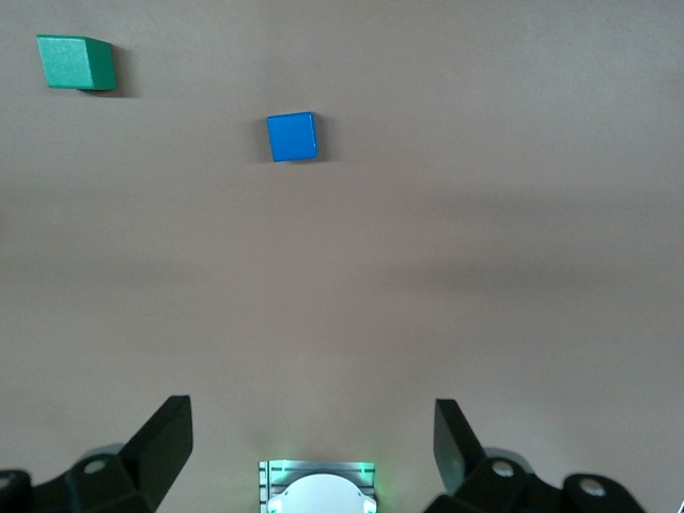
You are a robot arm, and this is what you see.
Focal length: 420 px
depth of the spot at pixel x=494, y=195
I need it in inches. 21
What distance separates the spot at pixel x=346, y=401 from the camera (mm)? 645
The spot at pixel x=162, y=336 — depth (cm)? 59
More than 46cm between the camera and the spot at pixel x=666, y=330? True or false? true
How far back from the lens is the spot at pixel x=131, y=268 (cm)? 56
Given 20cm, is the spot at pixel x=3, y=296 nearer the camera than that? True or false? false
